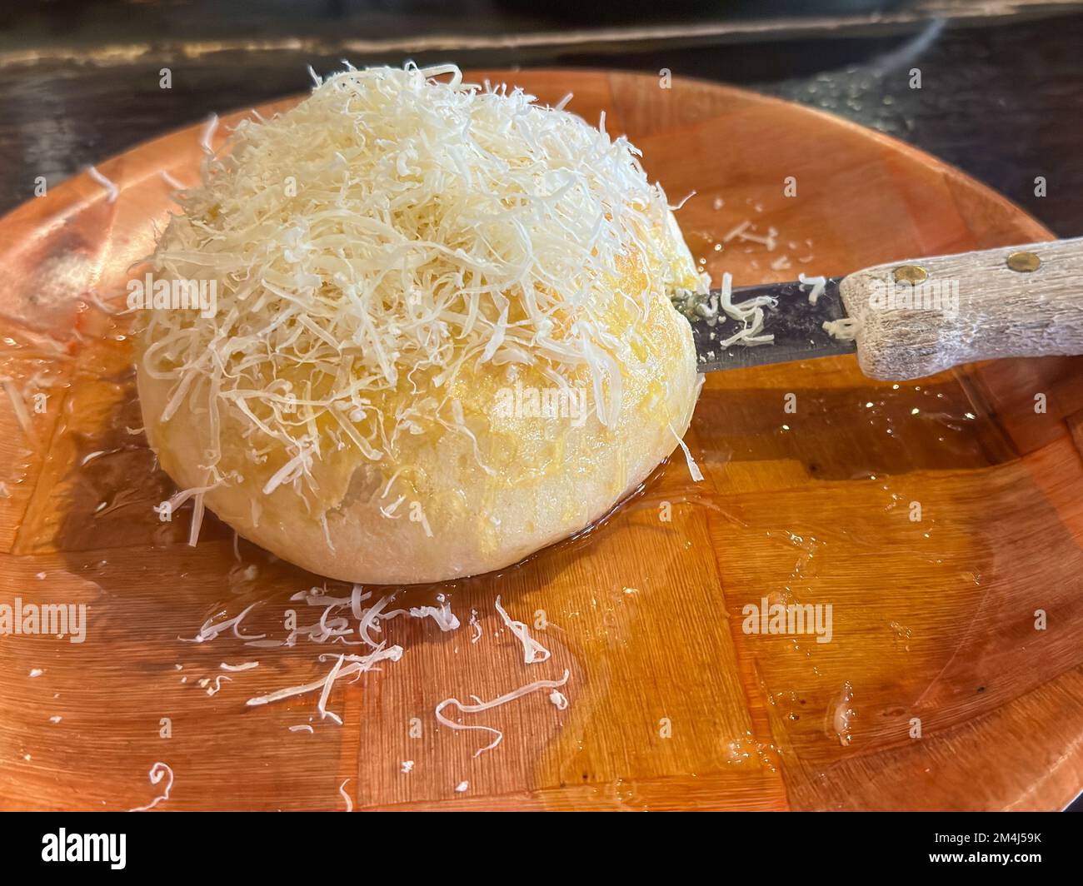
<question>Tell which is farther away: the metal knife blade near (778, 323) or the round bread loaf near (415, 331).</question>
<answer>the metal knife blade</answer>
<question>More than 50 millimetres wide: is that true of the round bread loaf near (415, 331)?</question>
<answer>yep</answer>
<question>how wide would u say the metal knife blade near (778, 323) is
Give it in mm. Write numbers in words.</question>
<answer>sixteen millimetres</answer>
